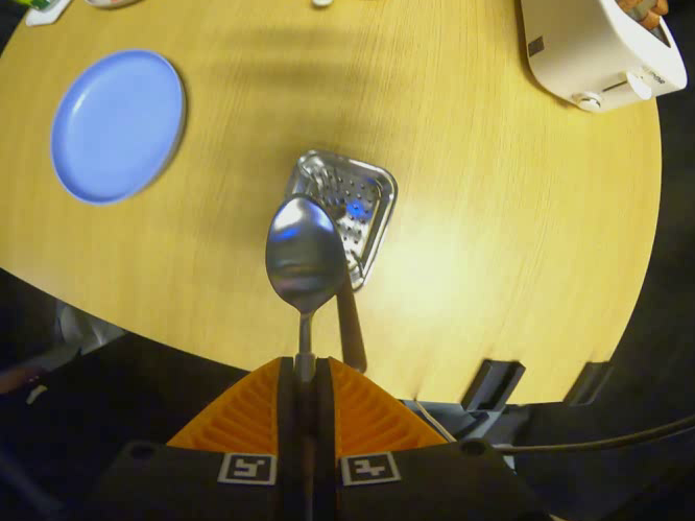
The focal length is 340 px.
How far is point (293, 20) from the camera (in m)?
0.321
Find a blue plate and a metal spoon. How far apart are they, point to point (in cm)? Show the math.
Blue plate: at (121, 105), depth: about 34.4 cm
Metal spoon: at (303, 291), depth: about 14.6 cm
Difference across the image: about 30.5 cm
Depth difference = 34.4 - 14.6 = 19.8 cm
Distance = sqrt(difference across the image^2 + depth difference^2) = sqrt(30.5^2 + 19.8^2) = 36.4 cm
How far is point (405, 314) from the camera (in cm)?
32.3
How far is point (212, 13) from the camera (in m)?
0.333
